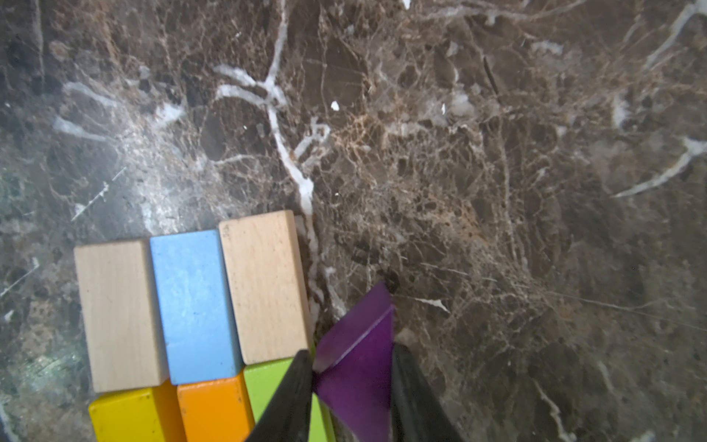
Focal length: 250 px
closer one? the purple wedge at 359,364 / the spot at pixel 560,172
purple wedge at 359,364

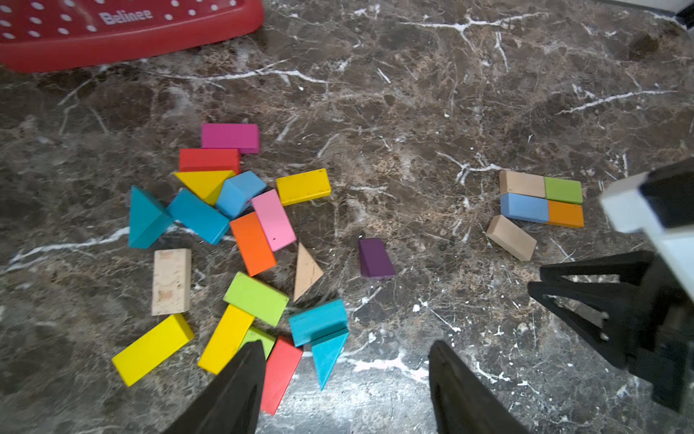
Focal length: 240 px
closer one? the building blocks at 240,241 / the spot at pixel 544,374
building blocks at 240,241

